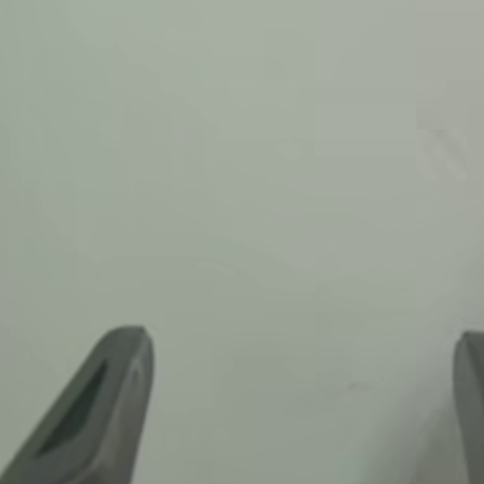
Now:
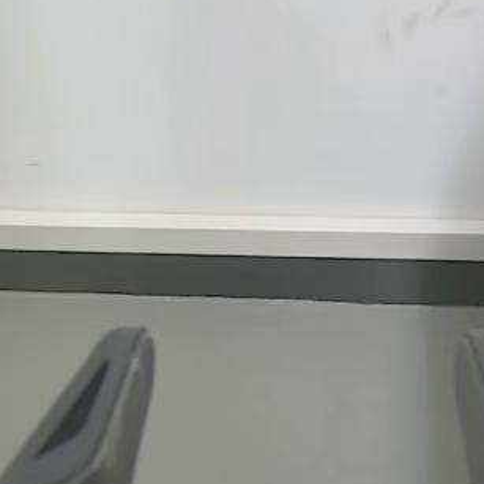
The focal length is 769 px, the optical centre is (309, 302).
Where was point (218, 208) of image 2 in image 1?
out of view
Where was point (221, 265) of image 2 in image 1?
out of view
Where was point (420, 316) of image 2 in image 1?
out of view
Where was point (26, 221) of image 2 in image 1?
out of view
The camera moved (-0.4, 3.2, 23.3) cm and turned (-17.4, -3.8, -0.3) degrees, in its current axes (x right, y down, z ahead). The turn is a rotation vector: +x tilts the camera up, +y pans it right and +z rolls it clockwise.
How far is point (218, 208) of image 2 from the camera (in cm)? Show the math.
In image 1: out of view, so can't triangulate
Depth ≈ 51.6 cm
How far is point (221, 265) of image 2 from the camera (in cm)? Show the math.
In image 1: out of view, so can't triangulate
Depth ≈ 54.1 cm
